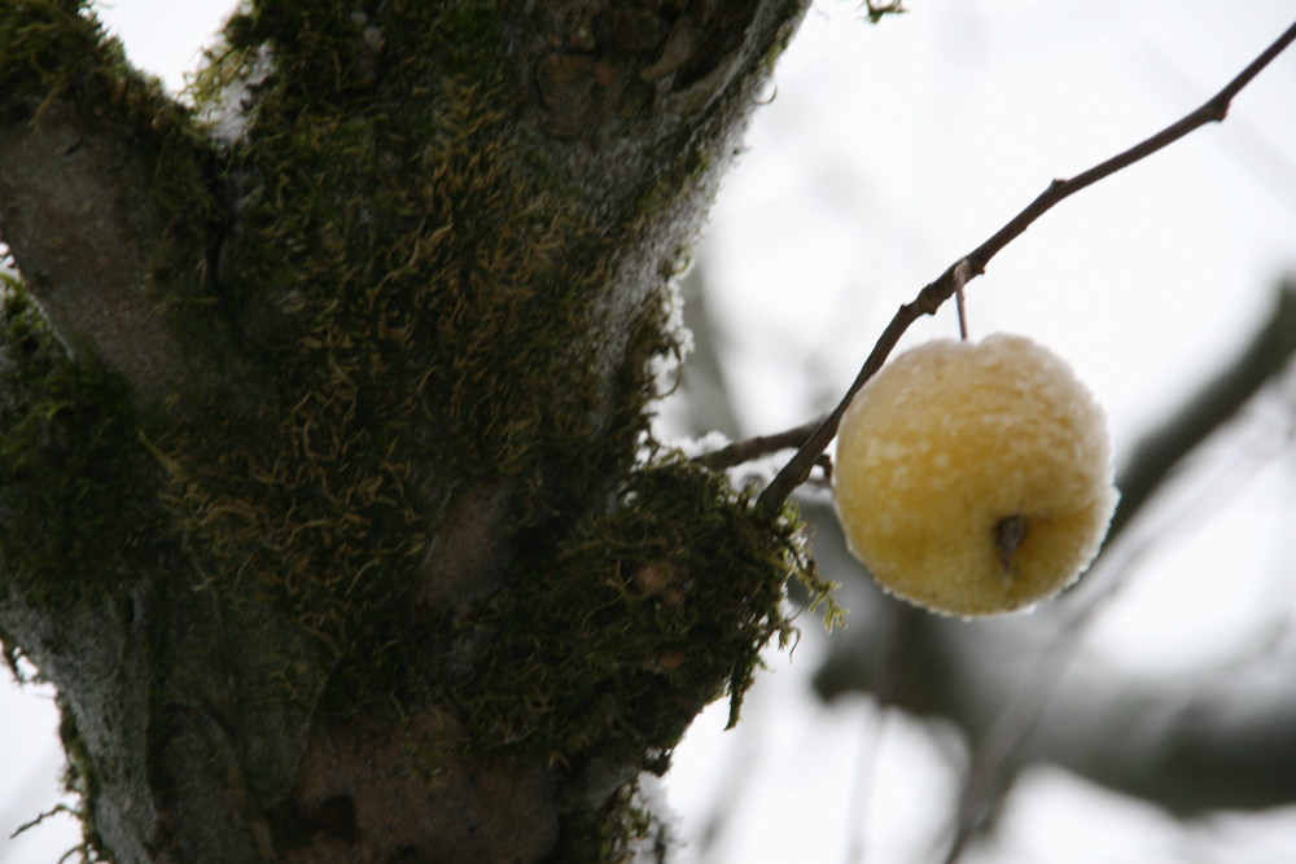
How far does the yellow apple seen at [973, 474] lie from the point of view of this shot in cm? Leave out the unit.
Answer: 34.1
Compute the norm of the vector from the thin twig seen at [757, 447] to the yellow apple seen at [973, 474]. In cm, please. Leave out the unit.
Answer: 9.1
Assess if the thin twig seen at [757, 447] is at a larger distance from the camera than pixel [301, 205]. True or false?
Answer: true
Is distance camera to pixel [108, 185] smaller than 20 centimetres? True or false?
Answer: false
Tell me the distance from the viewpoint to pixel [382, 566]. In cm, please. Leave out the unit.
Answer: 37.4
